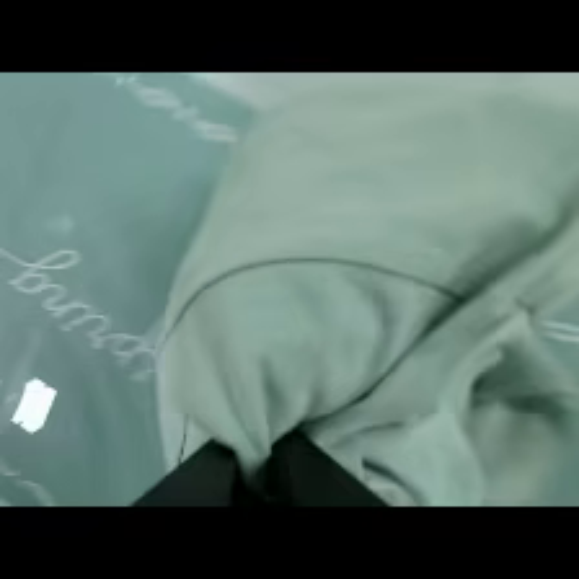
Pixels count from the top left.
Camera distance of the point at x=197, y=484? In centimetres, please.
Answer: 14.1 centimetres
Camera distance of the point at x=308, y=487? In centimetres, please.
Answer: 14.2 centimetres
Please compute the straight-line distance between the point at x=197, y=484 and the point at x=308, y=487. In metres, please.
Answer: 0.027 metres
